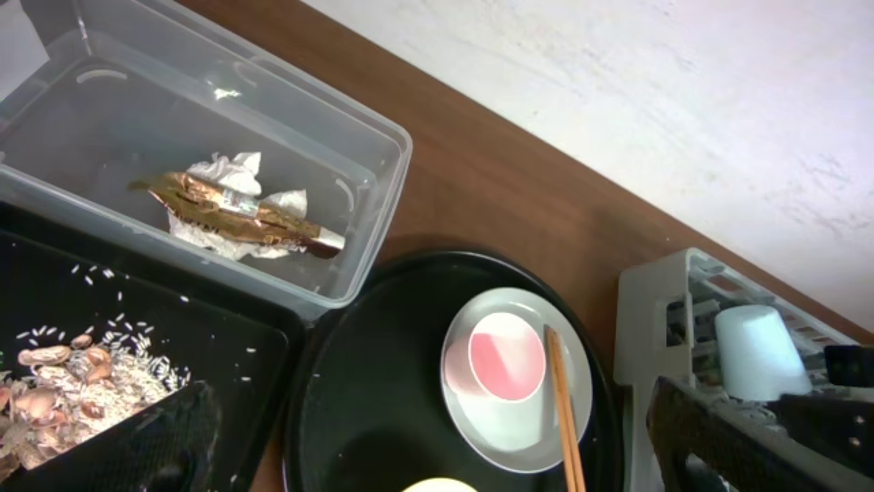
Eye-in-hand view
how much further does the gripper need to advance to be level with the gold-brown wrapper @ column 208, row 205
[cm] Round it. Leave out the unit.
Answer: 27
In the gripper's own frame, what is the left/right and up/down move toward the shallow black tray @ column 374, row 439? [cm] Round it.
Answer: left by 6; down by 26
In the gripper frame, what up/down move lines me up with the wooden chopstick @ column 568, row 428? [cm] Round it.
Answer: down by 30
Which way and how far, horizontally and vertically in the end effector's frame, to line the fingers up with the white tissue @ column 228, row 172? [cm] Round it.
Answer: left by 18; down by 4
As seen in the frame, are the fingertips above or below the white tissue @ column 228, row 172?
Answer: below
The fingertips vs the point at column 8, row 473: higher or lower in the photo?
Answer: higher
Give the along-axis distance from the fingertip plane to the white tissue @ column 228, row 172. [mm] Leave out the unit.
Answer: 299
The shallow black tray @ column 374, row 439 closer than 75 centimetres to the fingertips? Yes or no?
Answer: yes
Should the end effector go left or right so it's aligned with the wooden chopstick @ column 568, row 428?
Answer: right
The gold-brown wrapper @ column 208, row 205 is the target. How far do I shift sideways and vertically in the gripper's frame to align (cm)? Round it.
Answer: left by 19; down by 6
